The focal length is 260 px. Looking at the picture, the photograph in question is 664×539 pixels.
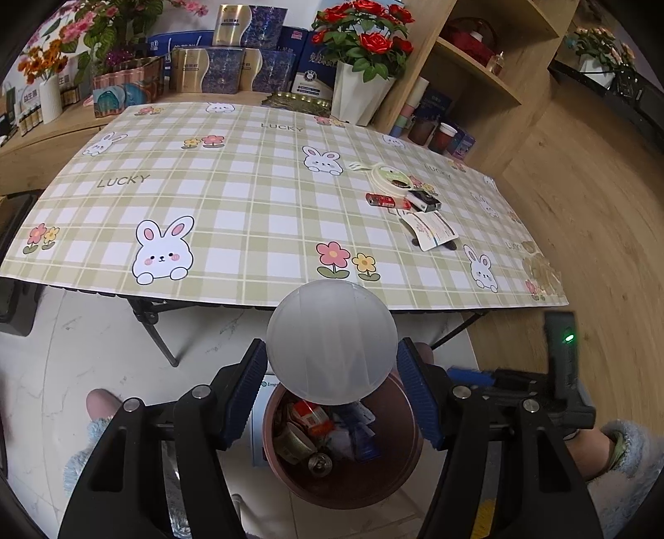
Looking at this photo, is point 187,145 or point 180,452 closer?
point 180,452

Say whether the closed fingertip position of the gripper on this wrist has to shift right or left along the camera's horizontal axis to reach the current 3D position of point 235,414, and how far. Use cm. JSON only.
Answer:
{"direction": "left", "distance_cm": 3.2}

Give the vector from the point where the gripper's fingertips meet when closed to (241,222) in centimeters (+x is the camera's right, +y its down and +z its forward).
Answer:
(-10.6, -9.9, 15.8)

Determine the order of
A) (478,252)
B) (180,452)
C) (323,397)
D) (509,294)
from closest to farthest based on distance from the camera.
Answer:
1. (180,452)
2. (323,397)
3. (509,294)
4. (478,252)

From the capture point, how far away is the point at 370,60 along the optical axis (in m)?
0.467

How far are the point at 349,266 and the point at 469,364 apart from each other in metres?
0.863

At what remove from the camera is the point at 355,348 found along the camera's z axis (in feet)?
0.398

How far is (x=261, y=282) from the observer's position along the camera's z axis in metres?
0.252

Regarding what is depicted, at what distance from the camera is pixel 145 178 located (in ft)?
0.925

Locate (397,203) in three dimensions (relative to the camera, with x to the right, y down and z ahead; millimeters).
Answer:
(114, -123, 411)

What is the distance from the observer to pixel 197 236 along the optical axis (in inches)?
10.12

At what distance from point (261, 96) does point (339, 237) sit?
675 millimetres

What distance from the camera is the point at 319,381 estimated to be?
0.118 meters

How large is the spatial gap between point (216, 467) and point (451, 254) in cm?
42.1

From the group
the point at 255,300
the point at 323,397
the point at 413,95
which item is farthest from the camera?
the point at 413,95

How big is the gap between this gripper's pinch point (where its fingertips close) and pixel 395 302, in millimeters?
178

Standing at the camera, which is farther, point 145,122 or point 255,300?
point 145,122

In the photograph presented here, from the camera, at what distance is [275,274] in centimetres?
26.3

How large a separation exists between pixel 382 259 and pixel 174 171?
1.080 feet

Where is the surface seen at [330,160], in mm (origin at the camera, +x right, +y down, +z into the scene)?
(0, -212, 439)

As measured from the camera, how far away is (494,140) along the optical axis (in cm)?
70.5

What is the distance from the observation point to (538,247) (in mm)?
599

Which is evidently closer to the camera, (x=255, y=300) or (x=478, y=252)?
(x=255, y=300)

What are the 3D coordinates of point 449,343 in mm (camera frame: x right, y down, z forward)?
(467, 267, 899)

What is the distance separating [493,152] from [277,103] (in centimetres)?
77.6

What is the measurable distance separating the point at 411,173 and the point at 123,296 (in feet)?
1.861

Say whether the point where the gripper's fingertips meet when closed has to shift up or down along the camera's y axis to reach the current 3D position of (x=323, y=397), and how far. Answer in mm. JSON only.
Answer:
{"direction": "down", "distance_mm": 25}
